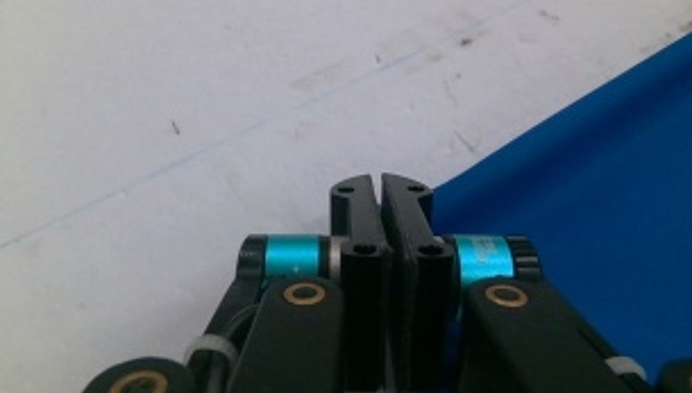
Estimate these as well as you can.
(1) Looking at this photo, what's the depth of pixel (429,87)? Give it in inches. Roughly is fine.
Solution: 6 inches.
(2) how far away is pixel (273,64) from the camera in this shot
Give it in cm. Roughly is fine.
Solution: About 16 centimeters.
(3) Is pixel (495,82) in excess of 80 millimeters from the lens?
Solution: Yes.
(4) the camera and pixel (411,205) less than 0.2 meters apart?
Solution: Yes.
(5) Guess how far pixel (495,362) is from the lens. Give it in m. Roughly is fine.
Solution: About 0.07 meters.
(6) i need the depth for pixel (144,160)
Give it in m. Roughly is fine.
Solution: 0.14 meters or so.
